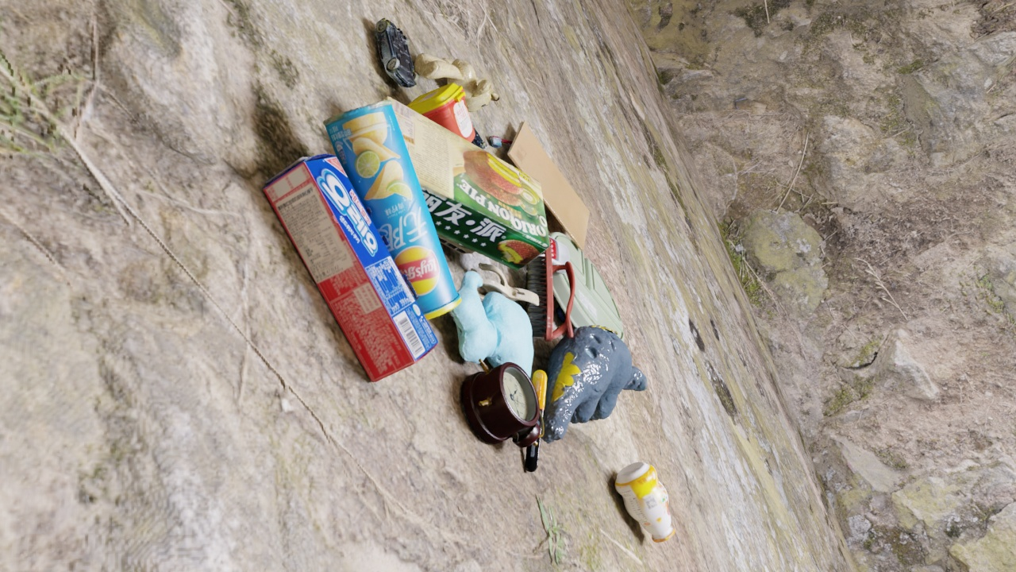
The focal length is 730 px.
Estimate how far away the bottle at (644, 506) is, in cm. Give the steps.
Edges: (628, 464), (666, 540)
True size across the line of sight ~ 11.9 cm
Size in the image = sqrt((666 - 628)**2 + (540 - 464)**2) = 85 px
Distance = focal length * true size / size in the image = 730 * 11.9 / 85 = 102.2 cm
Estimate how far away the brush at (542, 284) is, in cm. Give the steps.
Edges: (550, 241), (554, 340)
True size across the line of sight ~ 13.8 cm
Size in the image = sqrt((554 - 550)**2 + (340 - 241)**2) = 99 px
Distance = focal length * true size / size in the image = 730 * 13.8 / 99 = 101.8 cm
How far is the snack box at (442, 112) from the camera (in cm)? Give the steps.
Edges: (411, 101), (475, 137)
True size across the line of sight ~ 9.6 cm
Size in the image = sqrt((475 - 411)**2 + (137 - 101)**2) = 73 px
Distance = focal length * true size / size in the image = 730 * 9.6 / 73 = 96.0 cm
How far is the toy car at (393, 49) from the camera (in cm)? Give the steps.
Edges: (385, 18), (403, 86)
True size across the line of sight ~ 9.3 cm
Size in the image = sqrt((403 - 385)**2 + (86 - 18)**2) = 70 px
Distance = focal length * true size / size in the image = 730 * 9.3 / 70 = 97.0 cm
